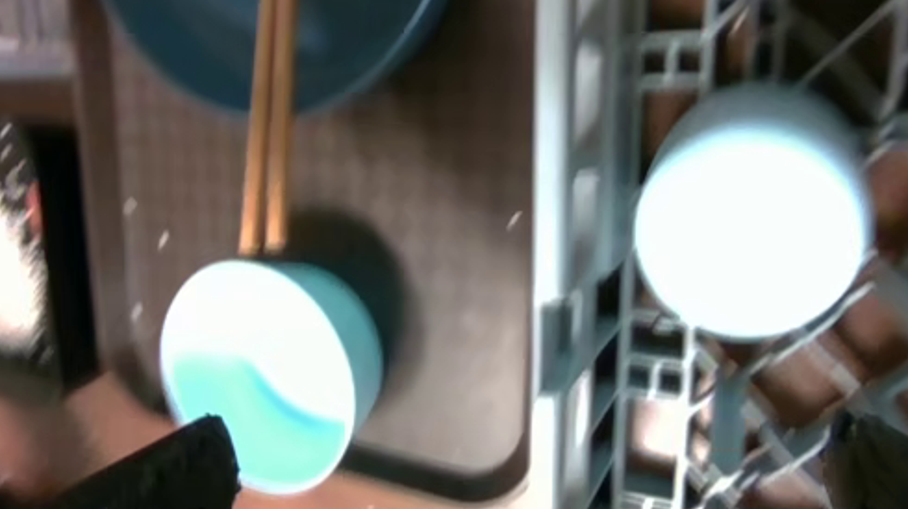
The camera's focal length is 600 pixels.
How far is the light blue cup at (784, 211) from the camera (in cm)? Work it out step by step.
Real span ≈ 5.5 cm
Endpoints: (636, 211), (870, 211)
Span in pixels = 870 − 636 = 234 px
Distance from the camera = focal length × real span / span in pixels = 600 × 5.5 / 234 = 14.1 cm
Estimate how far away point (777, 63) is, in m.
0.225
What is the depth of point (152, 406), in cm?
39.3
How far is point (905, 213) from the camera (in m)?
0.226
